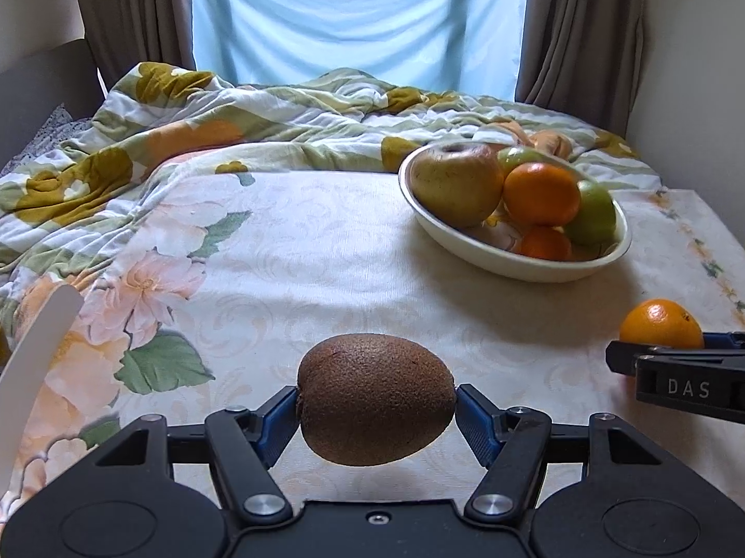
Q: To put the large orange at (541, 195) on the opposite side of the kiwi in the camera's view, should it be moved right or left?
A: left
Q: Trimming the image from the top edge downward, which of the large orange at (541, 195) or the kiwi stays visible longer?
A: the kiwi
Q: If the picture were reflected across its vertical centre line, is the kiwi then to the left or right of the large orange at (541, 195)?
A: right
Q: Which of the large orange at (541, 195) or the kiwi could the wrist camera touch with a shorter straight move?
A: the kiwi
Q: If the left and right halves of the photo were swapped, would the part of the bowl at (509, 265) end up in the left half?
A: yes
